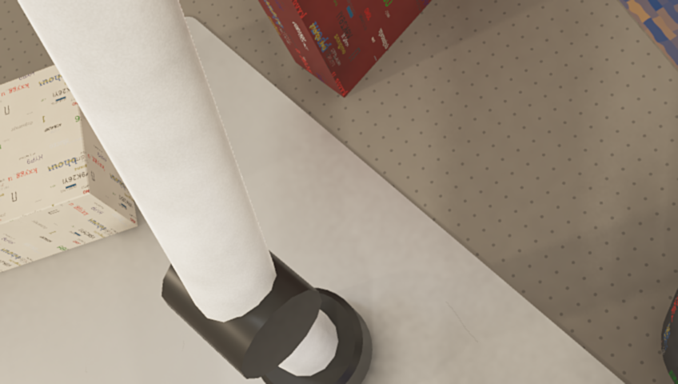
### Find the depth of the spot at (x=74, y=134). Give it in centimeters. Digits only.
59.4

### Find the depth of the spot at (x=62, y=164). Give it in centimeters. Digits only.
58.8

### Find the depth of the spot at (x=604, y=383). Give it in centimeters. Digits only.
51.6

